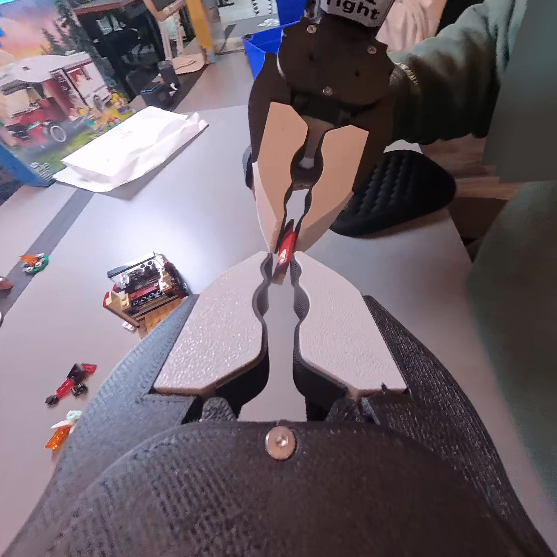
camera range gap the point at column 246, row 233 over the point at column 360, row 165 (cm): 19.1
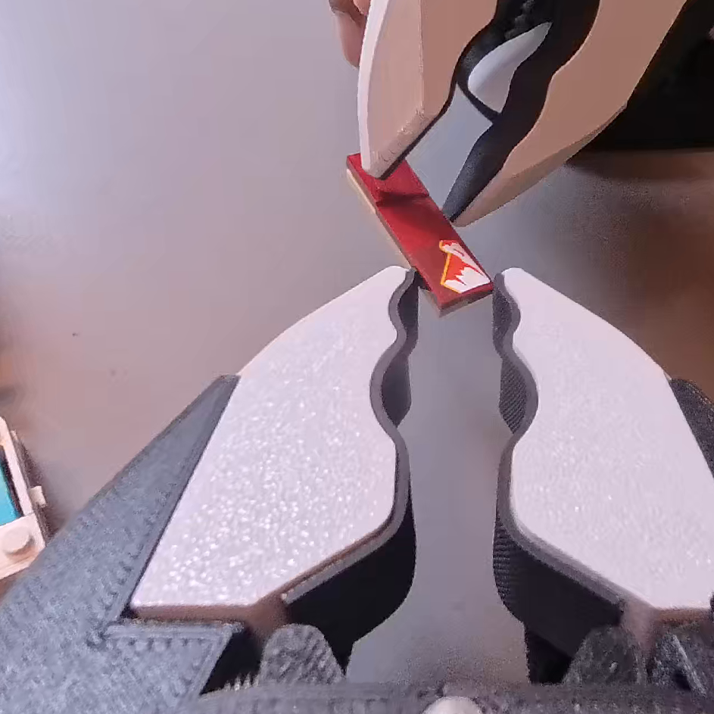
camera range gap the point at column 690, row 353 over the point at column 484, row 678 (cm): 6.7
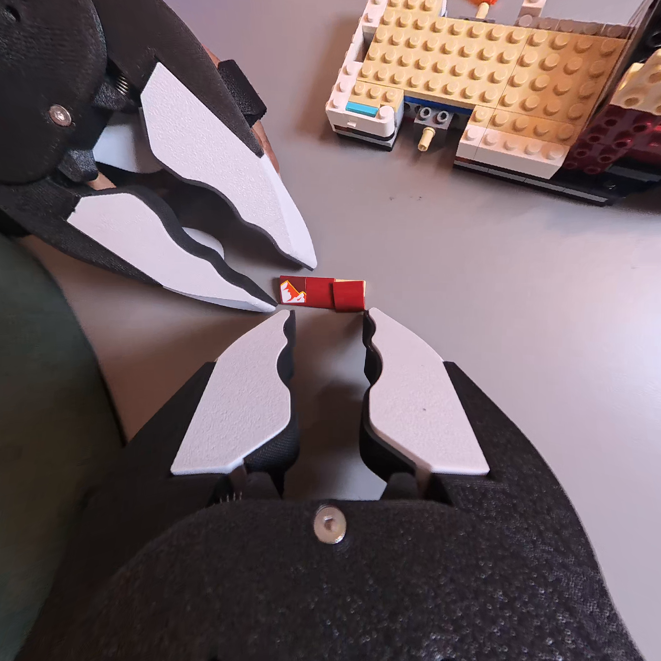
camera range gap the point at column 390, row 14 over the point at column 275, row 472 (cm): 5.3
